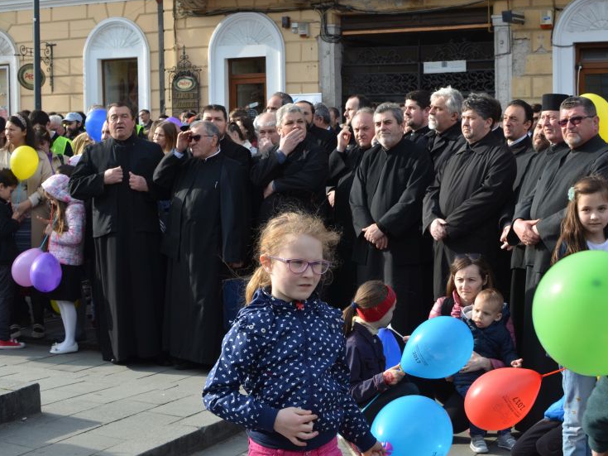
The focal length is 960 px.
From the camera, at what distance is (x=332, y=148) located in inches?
349

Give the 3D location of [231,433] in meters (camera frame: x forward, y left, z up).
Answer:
(6.33, 0.48, -1.35)

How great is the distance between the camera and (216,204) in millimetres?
7636

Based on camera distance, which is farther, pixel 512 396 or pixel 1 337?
pixel 1 337

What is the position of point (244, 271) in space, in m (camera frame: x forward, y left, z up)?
(7.77, 0.48, -0.35)

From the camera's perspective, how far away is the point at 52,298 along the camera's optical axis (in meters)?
8.45

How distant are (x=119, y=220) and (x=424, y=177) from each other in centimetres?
256

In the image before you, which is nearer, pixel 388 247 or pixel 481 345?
pixel 481 345

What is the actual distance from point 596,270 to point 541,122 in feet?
13.2

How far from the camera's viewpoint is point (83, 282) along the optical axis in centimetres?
995

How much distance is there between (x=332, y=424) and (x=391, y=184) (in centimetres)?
394

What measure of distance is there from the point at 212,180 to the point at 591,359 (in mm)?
5057

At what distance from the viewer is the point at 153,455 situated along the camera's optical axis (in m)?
5.62

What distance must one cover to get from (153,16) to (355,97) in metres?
9.96

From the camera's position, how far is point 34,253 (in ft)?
27.0

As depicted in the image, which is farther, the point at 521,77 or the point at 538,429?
the point at 521,77

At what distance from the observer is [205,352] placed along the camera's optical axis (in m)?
7.56

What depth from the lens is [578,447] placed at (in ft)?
16.3

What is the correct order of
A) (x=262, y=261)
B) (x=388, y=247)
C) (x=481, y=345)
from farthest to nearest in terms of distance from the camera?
(x=388, y=247) → (x=481, y=345) → (x=262, y=261)

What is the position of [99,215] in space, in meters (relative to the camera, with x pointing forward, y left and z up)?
(8.06, 1.71, 0.10)

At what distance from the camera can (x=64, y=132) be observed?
47.9 ft

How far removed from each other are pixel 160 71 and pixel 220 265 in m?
12.2

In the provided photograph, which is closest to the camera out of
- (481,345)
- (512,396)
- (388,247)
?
(512,396)
